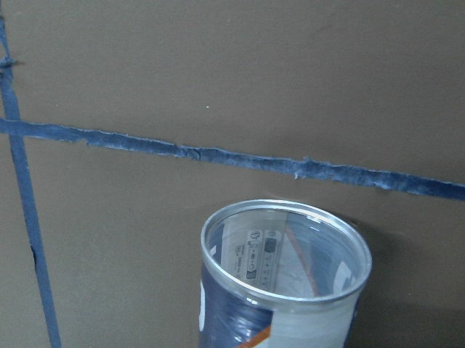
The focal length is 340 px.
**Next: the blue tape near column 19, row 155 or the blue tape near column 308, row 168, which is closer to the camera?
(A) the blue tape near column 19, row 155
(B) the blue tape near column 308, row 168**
(B)

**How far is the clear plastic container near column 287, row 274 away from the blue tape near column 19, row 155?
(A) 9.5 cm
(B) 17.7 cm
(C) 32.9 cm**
(B)

